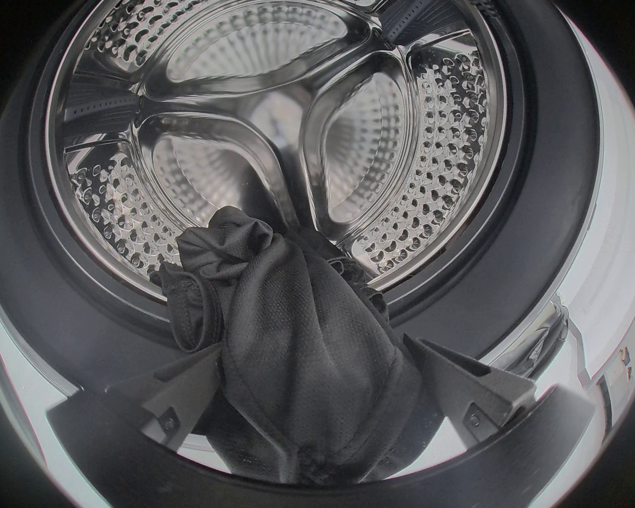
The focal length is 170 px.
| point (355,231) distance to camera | 13.2 inches |
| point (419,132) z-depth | 8.9 inches |
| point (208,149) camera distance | 8.3 inches |
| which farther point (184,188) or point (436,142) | Point (184,188) |
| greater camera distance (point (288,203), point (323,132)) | Point (288,203) |
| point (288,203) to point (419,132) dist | 10.3 inches |
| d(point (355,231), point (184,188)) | 12.9 inches |
